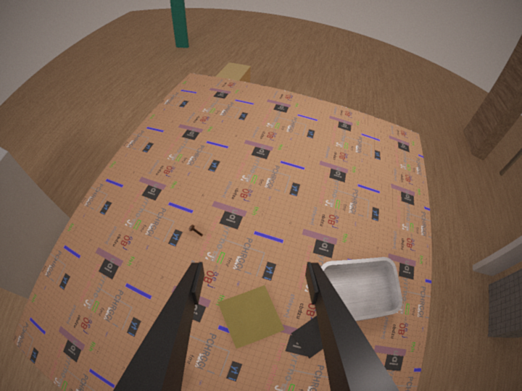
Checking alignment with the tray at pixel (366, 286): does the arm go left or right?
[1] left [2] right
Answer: [2] right
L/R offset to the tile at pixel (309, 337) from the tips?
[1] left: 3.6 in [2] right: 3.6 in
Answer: [2] right: 3.6 in
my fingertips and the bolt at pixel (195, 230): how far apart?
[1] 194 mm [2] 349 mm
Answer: [2] 349 mm
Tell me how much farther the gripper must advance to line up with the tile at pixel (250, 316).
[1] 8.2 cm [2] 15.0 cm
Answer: [2] 15.0 cm
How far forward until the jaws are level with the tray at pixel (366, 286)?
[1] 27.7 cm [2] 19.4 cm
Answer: [2] 19.4 cm
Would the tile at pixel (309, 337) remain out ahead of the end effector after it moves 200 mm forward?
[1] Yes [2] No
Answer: [2] No
